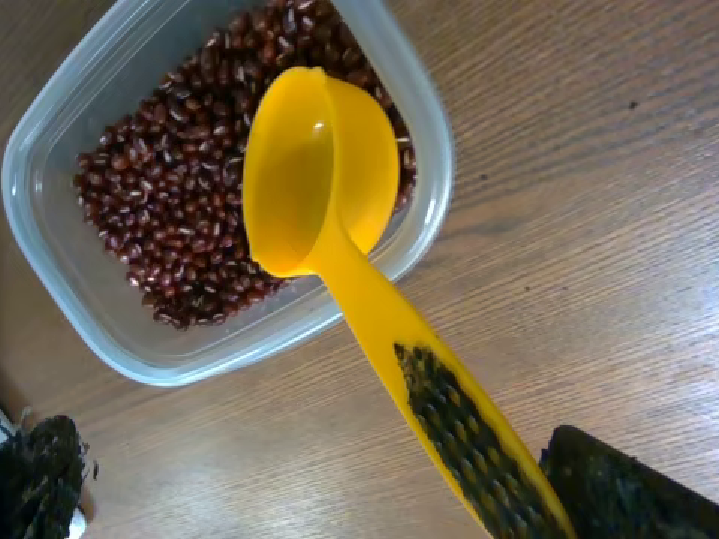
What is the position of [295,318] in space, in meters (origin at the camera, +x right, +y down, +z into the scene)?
(-0.022, 0.017, 0.165)

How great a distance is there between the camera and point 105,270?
0.653 ft

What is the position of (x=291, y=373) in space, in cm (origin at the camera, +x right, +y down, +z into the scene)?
(-3.7, 5.5, 25.8)

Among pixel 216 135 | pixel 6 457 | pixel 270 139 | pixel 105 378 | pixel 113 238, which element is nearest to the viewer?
pixel 6 457

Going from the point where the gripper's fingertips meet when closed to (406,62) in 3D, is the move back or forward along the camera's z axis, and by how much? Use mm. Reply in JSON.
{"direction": "forward", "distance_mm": 35}

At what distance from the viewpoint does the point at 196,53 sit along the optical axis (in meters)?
0.17

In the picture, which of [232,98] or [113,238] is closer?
[232,98]

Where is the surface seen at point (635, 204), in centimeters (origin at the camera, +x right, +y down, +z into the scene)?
(10.5, -2.5, 19.4)

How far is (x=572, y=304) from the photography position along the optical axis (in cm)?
21.1

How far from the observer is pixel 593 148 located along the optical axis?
192 millimetres

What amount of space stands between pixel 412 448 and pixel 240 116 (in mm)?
182

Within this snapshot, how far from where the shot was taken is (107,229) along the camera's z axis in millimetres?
200

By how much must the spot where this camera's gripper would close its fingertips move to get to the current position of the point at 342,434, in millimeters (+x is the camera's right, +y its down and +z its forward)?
(-1, 54, 167)

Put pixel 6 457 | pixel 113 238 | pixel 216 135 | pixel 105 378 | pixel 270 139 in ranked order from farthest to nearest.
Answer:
pixel 105 378
pixel 113 238
pixel 216 135
pixel 270 139
pixel 6 457

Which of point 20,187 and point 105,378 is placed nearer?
point 20,187

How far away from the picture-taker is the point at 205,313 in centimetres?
20.3

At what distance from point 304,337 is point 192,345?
55 millimetres

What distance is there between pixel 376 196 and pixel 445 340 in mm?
105

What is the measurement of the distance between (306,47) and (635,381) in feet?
0.62

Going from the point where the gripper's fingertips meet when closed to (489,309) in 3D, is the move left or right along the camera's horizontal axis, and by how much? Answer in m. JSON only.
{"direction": "right", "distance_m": 0.065}

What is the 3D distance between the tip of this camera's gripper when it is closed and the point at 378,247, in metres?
0.08

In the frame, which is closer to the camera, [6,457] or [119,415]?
[6,457]

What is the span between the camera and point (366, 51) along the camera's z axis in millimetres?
132

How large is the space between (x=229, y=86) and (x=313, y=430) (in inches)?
7.15

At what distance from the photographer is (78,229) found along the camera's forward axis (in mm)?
194

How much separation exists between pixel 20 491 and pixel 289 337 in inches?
3.97

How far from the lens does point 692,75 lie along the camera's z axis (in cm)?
17.8
